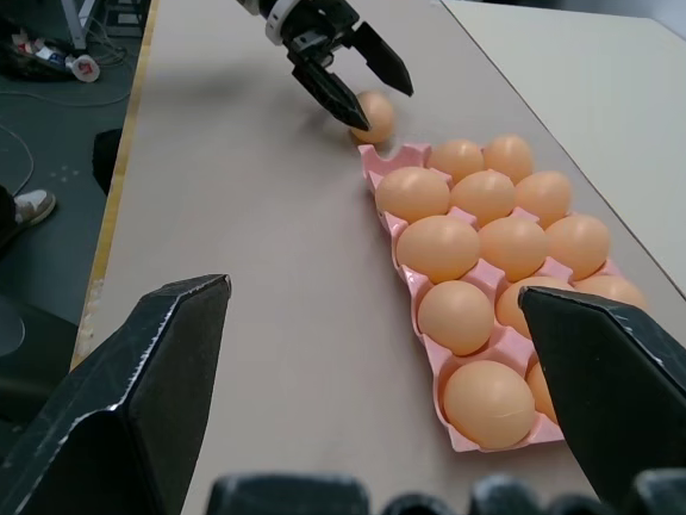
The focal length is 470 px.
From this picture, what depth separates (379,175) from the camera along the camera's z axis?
0.33 metres

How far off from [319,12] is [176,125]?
0.15 metres

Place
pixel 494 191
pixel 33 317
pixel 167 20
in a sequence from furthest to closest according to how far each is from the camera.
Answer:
1. pixel 167 20
2. pixel 33 317
3. pixel 494 191

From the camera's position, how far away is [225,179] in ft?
1.15

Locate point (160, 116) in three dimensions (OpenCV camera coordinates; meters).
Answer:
(-0.154, -0.119, 0.397)

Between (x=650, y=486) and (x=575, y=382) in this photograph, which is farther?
(x=575, y=382)

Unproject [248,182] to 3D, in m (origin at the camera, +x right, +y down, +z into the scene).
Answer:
(-0.070, -0.055, 0.352)

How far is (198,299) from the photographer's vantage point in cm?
8.1

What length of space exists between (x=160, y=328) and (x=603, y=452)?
71 mm

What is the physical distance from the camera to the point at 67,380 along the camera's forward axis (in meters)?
0.06

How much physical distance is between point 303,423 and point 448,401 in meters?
0.07

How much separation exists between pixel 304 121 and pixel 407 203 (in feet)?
0.56

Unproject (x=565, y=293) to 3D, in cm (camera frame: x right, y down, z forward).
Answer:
(4.3, 0.7, 9.1)

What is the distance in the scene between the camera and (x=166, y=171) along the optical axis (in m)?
0.35

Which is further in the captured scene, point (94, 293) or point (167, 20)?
point (167, 20)

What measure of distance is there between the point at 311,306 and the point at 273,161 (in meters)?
0.15

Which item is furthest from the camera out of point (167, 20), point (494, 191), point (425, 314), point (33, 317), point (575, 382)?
point (167, 20)

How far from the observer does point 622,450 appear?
0.07 metres

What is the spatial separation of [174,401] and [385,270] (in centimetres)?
24.9

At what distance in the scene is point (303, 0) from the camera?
36.9 centimetres

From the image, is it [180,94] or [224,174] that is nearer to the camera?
[224,174]

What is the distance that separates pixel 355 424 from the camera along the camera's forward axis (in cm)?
23.1

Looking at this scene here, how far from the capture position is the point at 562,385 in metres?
0.09
